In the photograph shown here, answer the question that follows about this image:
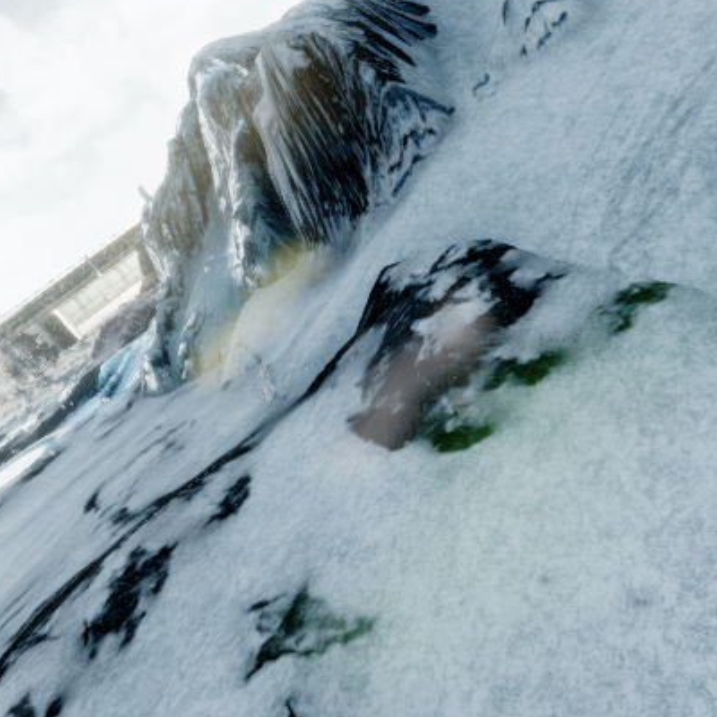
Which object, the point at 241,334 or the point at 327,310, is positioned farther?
the point at 241,334

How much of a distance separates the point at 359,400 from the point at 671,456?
2.04 m

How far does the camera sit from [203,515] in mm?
3854

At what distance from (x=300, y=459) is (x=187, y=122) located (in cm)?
1035

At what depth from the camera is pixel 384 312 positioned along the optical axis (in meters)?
4.74

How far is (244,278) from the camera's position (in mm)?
9198

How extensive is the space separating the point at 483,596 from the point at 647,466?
796 millimetres

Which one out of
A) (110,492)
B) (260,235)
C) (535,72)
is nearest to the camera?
(535,72)

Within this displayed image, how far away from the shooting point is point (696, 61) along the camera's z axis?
3.66 metres

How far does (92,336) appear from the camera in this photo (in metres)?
39.7

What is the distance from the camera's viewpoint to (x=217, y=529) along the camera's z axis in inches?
142

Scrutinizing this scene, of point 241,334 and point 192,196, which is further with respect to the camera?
point 192,196

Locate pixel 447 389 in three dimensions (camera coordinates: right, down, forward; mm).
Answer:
(491, 171, 3320)

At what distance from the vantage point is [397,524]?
280 cm

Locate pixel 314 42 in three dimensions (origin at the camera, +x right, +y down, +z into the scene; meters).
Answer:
(-0.55, -3.78, 6.72)

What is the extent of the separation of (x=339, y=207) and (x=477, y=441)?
5132mm

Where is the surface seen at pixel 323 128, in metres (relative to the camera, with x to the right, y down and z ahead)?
(-0.45, -2.83, 6.95)

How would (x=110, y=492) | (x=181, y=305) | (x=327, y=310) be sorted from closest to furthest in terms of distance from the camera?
(x=327, y=310), (x=110, y=492), (x=181, y=305)

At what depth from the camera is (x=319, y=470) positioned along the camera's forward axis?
141 inches

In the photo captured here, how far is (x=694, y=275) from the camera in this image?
2.89 metres

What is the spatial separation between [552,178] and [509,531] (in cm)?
285

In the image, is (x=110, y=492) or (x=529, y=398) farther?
(x=110, y=492)

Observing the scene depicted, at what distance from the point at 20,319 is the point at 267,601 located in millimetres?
47999
